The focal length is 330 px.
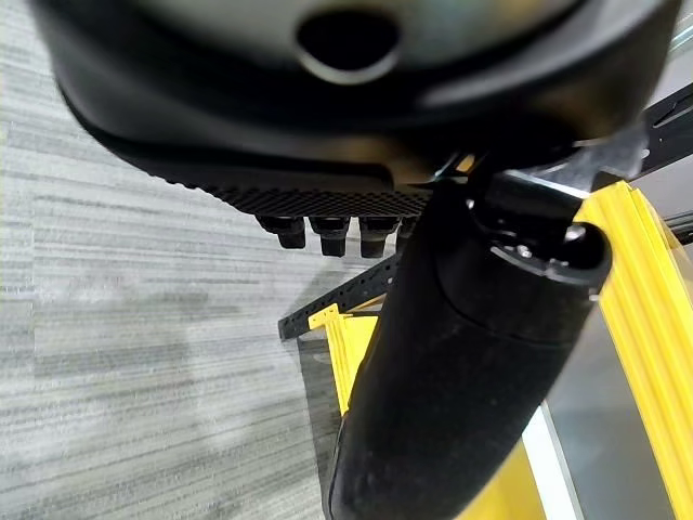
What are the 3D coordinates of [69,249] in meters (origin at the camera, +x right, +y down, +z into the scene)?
(-0.465, -0.037, 0.523)

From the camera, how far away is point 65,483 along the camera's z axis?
0.44 metres

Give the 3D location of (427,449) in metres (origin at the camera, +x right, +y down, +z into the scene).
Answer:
(0.018, 0.047, 0.089)

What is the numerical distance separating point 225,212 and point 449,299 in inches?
28.18

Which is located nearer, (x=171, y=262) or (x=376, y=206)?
(x=376, y=206)

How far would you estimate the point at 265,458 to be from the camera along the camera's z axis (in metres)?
0.60

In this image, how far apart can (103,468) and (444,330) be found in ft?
2.00

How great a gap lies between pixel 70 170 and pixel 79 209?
7.4 cm

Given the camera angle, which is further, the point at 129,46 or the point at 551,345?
the point at 551,345

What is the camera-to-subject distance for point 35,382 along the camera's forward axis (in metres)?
0.45

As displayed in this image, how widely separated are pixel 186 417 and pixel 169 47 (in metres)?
0.63

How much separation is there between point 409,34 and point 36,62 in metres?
0.87

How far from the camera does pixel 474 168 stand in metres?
0.07

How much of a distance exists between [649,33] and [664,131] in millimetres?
335

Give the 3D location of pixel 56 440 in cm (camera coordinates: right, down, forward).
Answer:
(-41.8, 22.9, 44.5)

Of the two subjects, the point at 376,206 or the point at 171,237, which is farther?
the point at 171,237

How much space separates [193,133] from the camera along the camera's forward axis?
5.4 centimetres

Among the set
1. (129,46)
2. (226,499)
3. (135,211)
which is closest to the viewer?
(129,46)

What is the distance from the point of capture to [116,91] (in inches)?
1.98

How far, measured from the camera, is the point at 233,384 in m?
0.60

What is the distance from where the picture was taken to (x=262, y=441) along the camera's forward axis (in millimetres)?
602

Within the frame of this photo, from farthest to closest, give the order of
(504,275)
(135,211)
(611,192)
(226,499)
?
(135,211), (226,499), (611,192), (504,275)

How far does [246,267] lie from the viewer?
693mm
